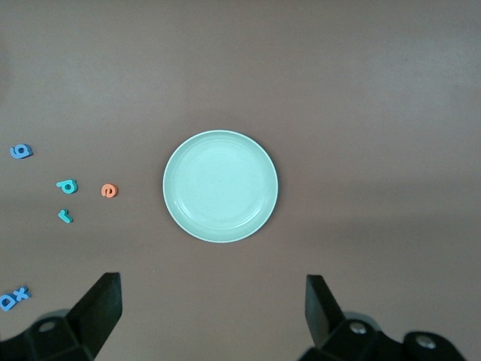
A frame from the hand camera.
What is the distance between the camera and the green plate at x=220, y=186? Roughly is fine. Spell it out.
=> Twenty-two inches.
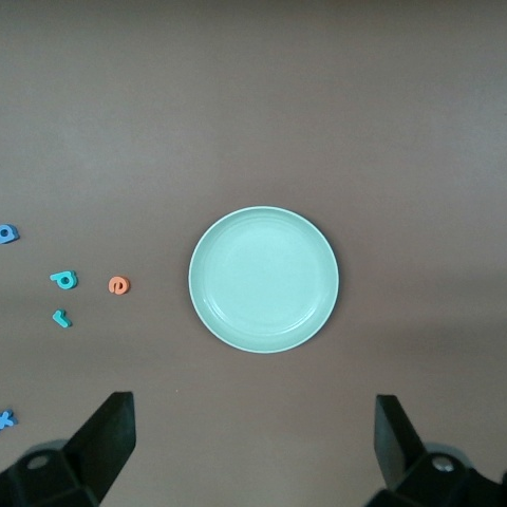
What is the distance between the camera and the green plate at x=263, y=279? Roughly is fine. Spell it out.
=> Twenty-two inches.
